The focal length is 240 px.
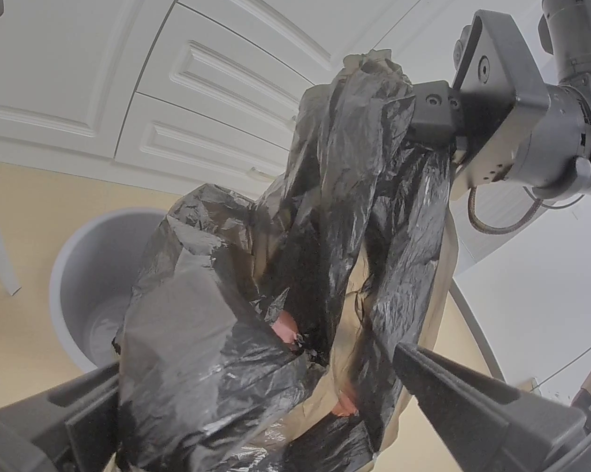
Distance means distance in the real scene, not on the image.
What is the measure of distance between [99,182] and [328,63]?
62.1cm

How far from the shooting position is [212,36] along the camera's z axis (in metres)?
0.342

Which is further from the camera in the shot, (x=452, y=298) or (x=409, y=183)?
(x=452, y=298)

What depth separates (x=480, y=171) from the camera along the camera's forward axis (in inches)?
4.09

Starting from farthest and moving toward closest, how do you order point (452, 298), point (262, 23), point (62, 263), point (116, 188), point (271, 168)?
point (452, 298) > point (271, 168) > point (116, 188) > point (262, 23) > point (62, 263)

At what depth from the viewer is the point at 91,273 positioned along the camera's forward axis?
0.847ft

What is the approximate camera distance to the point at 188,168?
0.578m

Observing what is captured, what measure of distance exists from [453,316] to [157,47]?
2160 millimetres

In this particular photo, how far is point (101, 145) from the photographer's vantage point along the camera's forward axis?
417 millimetres

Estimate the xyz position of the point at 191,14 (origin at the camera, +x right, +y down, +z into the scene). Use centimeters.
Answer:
(-17.2, -37.5, 29.5)

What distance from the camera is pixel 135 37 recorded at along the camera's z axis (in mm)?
285

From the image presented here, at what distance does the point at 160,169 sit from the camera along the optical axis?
54.6 centimetres

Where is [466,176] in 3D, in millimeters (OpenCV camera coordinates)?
(92, -31, 113)

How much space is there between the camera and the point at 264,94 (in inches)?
19.14

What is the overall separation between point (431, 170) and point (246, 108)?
1.660 ft

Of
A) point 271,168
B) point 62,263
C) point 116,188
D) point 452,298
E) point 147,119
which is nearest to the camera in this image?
point 62,263

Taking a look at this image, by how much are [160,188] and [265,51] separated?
1.432 feet

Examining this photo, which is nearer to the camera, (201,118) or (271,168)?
(201,118)

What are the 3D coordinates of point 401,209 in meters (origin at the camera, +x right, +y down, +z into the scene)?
(0.047, -0.012, 0.102)

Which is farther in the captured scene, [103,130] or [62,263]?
[103,130]

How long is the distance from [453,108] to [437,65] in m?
0.712

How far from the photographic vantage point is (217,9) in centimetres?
30.3

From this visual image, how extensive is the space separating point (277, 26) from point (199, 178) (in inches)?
16.53
